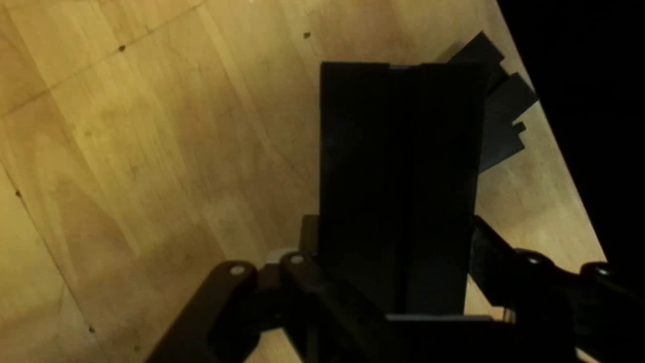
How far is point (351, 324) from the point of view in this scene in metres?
0.09

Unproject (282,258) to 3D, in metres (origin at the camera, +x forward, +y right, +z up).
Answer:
(0.122, -0.014, -0.025)

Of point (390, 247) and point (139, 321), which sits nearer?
point (390, 247)

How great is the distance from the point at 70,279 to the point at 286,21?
0.31 metres

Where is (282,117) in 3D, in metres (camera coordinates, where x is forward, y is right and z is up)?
(0.320, -0.036, 0.057)

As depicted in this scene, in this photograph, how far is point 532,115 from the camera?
12.01 inches

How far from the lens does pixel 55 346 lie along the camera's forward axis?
0.36 meters

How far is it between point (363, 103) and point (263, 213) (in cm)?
21.0

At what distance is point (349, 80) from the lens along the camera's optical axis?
13.8 cm

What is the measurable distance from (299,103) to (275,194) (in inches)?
3.23

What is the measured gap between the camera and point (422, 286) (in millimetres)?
158

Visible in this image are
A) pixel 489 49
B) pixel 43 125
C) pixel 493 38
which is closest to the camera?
pixel 489 49

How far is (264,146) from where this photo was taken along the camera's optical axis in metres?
0.32

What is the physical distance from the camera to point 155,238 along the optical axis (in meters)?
0.34

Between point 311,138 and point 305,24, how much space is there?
94mm

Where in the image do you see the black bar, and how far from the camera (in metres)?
[360,166], 0.147 metres

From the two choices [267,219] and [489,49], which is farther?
[267,219]

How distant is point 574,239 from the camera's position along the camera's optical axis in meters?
0.31
